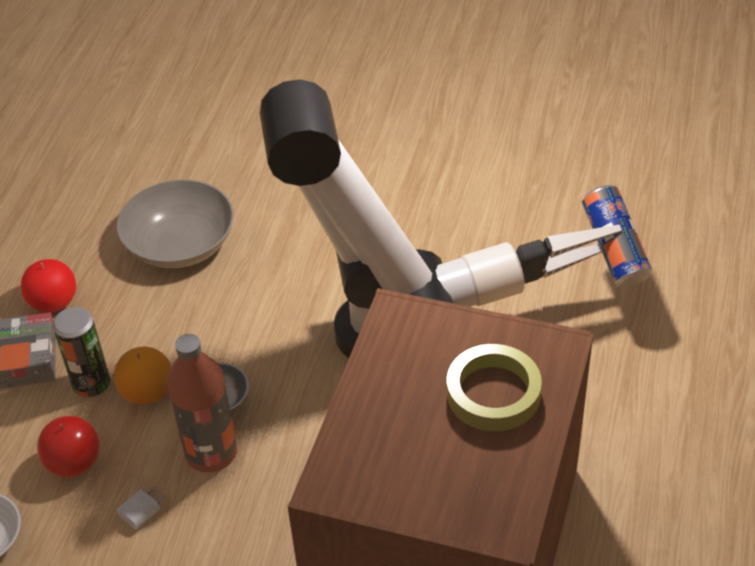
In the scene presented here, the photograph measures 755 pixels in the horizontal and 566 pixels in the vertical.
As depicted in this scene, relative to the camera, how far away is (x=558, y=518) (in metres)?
1.58

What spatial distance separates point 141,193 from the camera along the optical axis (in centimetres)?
205.1

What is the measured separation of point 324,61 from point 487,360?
3.200ft

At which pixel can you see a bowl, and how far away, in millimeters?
(175, 223), 2070 millimeters

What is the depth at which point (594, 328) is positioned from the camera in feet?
6.24

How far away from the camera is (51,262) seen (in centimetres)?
193.4

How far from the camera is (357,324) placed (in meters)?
1.85

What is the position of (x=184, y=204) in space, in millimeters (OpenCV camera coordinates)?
(-296, -120, 2077)

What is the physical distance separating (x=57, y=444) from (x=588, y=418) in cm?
69.1

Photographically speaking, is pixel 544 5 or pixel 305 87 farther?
pixel 544 5

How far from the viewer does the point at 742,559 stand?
1.64 m

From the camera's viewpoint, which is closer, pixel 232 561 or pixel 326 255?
pixel 232 561

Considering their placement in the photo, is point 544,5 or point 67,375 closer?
point 67,375

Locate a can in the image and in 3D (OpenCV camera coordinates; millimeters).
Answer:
[82,351], at (-388, 90, 1778)

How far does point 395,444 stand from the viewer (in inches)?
57.03

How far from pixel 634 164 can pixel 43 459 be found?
3.310ft

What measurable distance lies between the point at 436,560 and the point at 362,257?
466 mm

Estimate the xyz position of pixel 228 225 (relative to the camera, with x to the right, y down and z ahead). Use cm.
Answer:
(-22.2, -8.6, 202.2)

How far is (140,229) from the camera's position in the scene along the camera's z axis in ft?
6.72
